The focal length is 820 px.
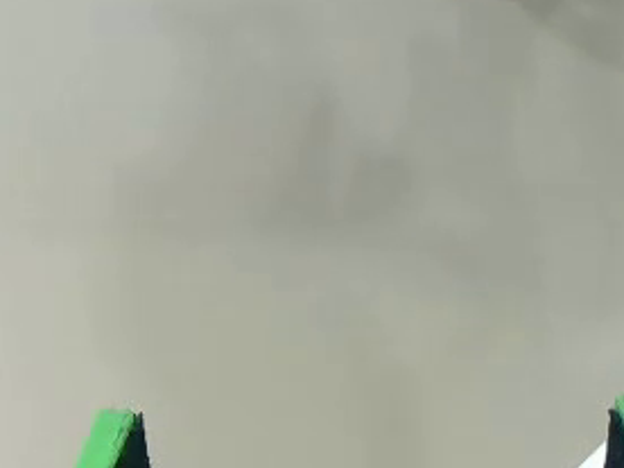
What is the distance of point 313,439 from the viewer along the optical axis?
47.4cm

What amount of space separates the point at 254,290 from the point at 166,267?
58 millimetres

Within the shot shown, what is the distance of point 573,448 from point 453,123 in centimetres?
20.4

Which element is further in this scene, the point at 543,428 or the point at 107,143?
the point at 107,143

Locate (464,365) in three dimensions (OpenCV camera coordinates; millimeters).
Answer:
(87, 76, 462)

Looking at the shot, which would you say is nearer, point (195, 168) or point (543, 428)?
point (543, 428)

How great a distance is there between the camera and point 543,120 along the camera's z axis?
46.6 centimetres

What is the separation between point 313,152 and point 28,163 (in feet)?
0.630

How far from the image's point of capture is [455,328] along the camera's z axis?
46.5 cm

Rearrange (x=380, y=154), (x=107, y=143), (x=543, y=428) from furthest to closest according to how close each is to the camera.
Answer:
(x=107, y=143), (x=380, y=154), (x=543, y=428)

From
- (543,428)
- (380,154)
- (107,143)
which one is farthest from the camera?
(107,143)

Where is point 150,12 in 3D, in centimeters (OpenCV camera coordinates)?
(-10.7, -14.3, 51.6)

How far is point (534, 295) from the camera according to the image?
459 millimetres

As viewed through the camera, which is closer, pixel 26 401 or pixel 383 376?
pixel 383 376

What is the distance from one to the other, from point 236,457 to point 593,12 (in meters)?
0.346

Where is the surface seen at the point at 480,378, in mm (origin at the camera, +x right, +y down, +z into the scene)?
(96, 84, 460)

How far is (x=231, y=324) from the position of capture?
488mm

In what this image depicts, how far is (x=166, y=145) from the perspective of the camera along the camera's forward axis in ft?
1.658

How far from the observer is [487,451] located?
0.455m

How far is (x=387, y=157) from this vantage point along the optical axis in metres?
0.481

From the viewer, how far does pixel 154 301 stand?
498 mm

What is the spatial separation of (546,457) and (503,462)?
0.082ft

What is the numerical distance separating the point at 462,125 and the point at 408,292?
0.103 m
